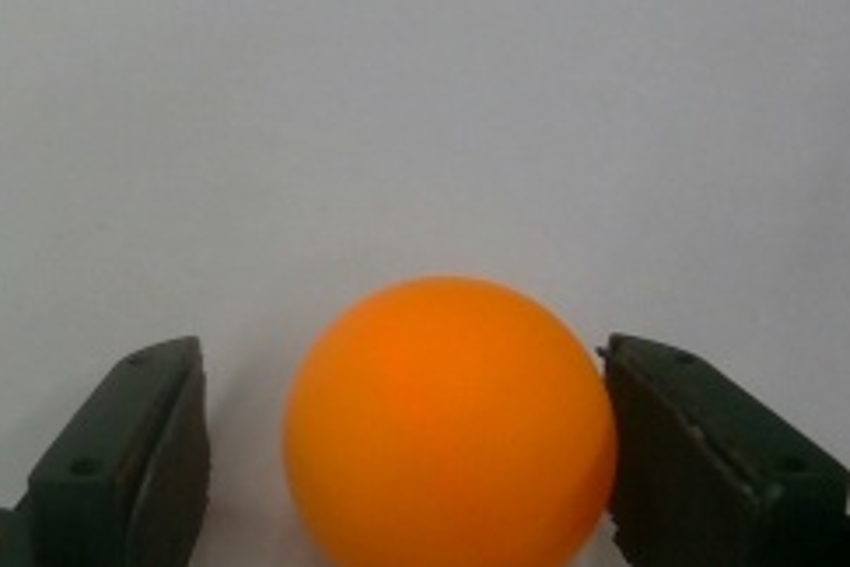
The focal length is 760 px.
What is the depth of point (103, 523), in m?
0.064
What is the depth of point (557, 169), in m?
0.150
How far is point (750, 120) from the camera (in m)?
0.164
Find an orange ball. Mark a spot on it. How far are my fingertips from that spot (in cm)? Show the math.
Where the fingertips would meet: pixel (394, 397), depth ≈ 11.4 cm
Orange ball: pixel (445, 442), depth ≈ 7.7 cm
Forward = object depth - fingertip depth = 7.7 - 11.4 = -3.7 cm
Right of the fingertips ≈ 0.2 cm
Down from the fingertips ≈ 0.2 cm
Straight-line distance = sqrt(forward^2 + right^2 + down^2) = sqrt((-3.7)^2 + 0.2^2 + 0.2^2) = 3.7 cm
